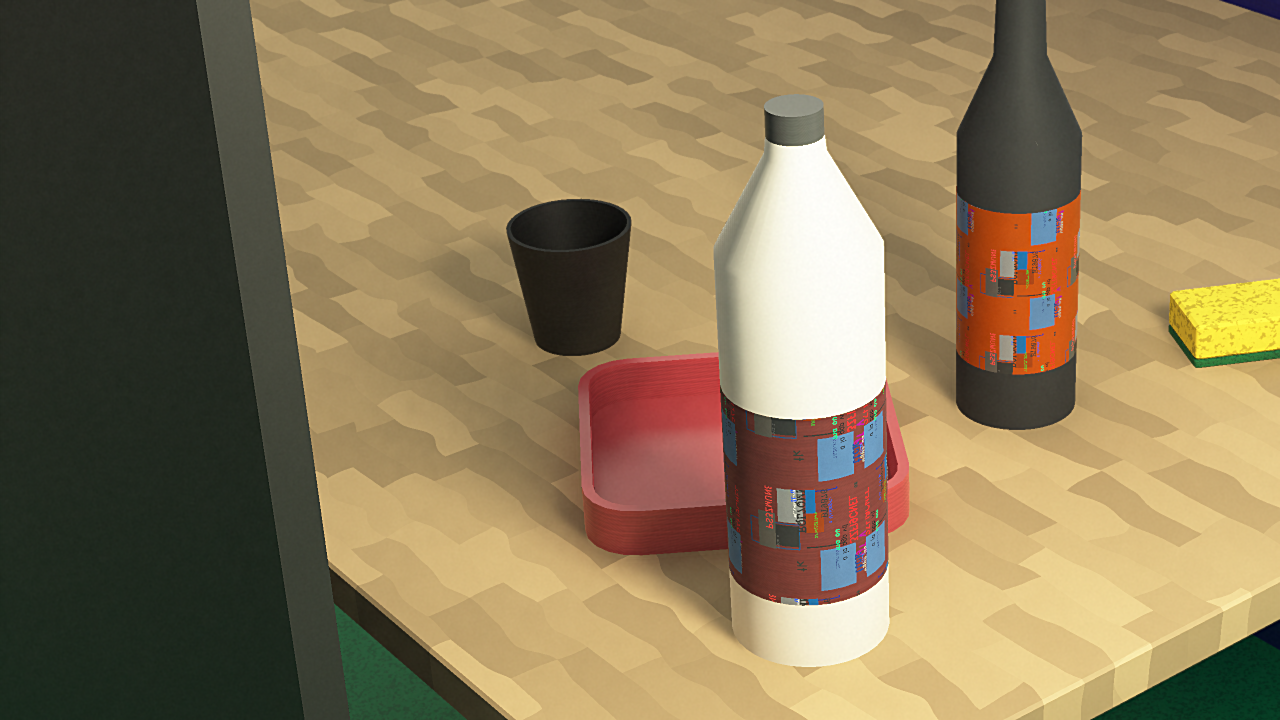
Grasp planning: width of the cup located at (574, 280)? Tell me briefly.
The width of the cup located at (574, 280) is 0.07 m.
Grasp planning: width of the bottle located at (803, 402)? Tell me briefly.
The width of the bottle located at (803, 402) is 0.09 m.
I need the length of the bottle located at (803, 402). Tell me briefly.
The span of the bottle located at (803, 402) along its longest direction is 0.32 m.
The length of the cup located at (574, 280) is what? Tell me briefly.
A ruler laid along the cup located at (574, 280) would read about 0.11 m.
